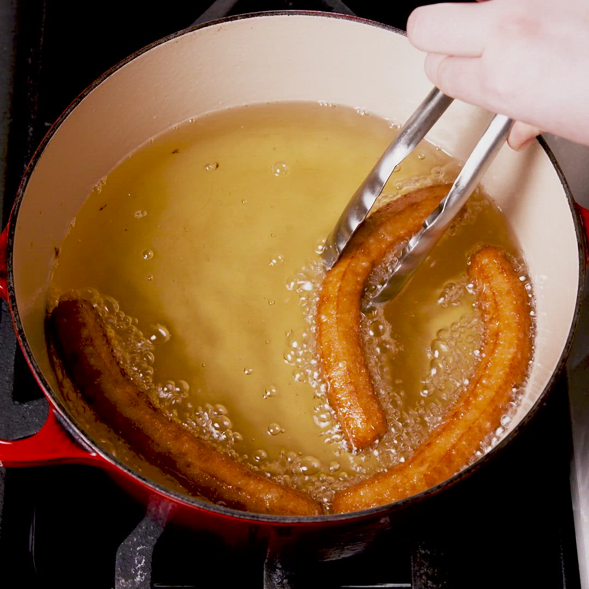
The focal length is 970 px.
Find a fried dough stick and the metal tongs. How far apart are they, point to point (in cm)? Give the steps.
Fried dough stick: pixel (152, 424), depth ≈ 45.9 cm
Metal tongs: pixel (439, 215), depth ≈ 47.7 cm
Offset in the image plane ≈ 17.1 cm
Depth offset = 47.7 - 45.9 = 1.8 cm
Total distance = sqrt(offset in the image plane^2 + depth offset^2) = sqrt(17.1^2 + 1.8^2) = 17.2 cm
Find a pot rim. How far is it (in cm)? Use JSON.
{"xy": [196, 501], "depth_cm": 39.9}
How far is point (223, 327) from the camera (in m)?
0.517
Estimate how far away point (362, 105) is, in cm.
58.7
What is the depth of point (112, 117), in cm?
54.0
